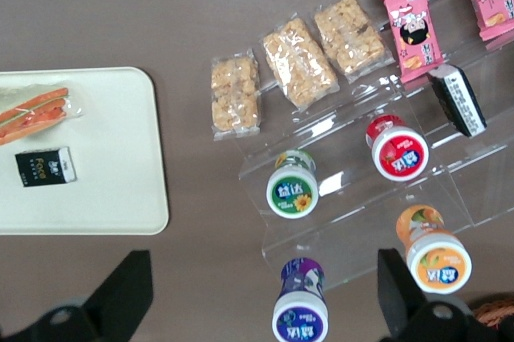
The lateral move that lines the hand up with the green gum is 0.010m to the right.
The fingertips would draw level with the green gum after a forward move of 0.245m.
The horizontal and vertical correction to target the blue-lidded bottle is 0.017m to the right and 0.148m down.
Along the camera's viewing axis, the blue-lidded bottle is 0.365m out.
